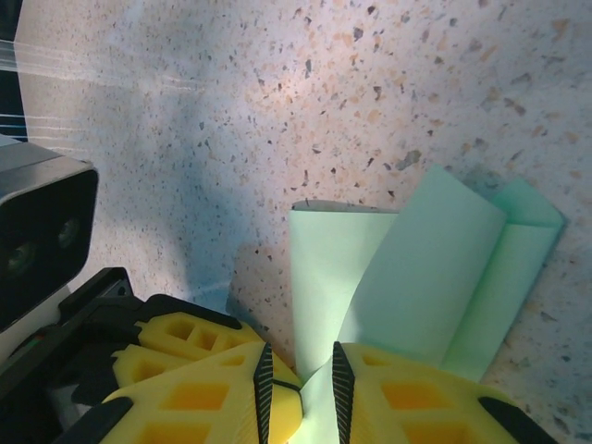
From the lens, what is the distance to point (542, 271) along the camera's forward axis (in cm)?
7.4

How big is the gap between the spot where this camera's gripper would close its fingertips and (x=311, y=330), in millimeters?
36

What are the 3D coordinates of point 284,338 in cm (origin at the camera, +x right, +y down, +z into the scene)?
(-0.5, 4.4, 14.2)

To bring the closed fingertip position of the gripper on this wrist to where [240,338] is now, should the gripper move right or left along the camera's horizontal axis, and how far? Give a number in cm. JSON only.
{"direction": "left", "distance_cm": 2.3}

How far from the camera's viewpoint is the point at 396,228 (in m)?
0.093

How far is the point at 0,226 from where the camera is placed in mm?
88

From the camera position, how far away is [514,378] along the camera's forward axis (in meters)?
0.080

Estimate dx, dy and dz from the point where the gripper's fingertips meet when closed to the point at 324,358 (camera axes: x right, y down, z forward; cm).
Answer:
(0.8, 1.1, 3.2)

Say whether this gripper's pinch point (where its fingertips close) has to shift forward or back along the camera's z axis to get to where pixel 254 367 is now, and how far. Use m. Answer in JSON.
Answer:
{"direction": "back", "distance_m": 0.018}

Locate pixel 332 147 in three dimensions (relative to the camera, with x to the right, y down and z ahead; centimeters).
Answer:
(1.1, -2.4, 11.1)

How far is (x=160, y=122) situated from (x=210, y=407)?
0.564 feet

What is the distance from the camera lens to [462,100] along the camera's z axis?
0.266 feet

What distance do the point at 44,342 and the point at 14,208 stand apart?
54 mm

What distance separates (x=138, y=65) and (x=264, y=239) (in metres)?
0.149

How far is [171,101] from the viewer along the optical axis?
188 mm

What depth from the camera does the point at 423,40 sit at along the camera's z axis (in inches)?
3.37

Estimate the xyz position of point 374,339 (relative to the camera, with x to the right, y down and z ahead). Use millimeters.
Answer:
(21, 30, 97)

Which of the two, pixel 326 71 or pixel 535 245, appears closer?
pixel 535 245

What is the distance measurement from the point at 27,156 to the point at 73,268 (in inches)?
1.53

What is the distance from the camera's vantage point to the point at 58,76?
37.8 cm

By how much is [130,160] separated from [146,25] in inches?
3.42

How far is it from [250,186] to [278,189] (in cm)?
1.8

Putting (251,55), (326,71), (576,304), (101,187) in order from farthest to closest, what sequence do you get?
(101,187) > (251,55) > (326,71) > (576,304)

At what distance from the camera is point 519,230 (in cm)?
7.5

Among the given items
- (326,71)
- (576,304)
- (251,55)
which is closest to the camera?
(576,304)

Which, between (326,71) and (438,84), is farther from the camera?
(326,71)

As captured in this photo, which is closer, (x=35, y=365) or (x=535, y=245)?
(x=535, y=245)
